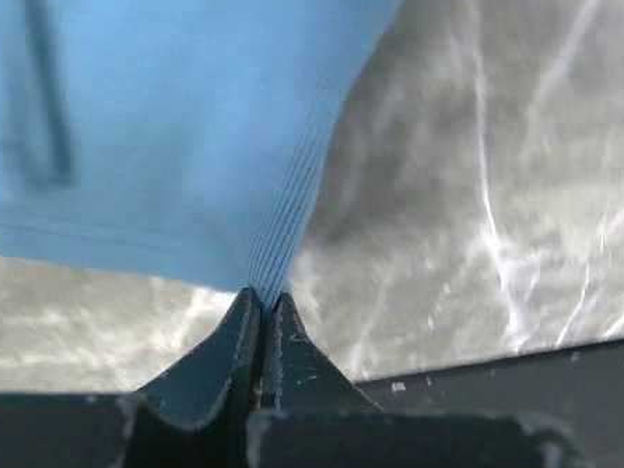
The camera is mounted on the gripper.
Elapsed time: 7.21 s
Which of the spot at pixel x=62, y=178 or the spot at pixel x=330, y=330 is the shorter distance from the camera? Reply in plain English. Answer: Closer: the spot at pixel x=62, y=178
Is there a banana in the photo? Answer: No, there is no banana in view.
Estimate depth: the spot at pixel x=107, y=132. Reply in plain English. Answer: The spot at pixel x=107, y=132 sits about 16.0 centimeters away.
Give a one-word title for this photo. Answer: Gripping
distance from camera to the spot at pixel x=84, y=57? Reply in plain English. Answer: That's 15.0 centimeters.
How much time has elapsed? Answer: The elapsed time is 7.21 s.
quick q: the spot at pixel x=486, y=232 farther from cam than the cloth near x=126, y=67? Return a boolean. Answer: True
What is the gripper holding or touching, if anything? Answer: The edge of a blue cloth
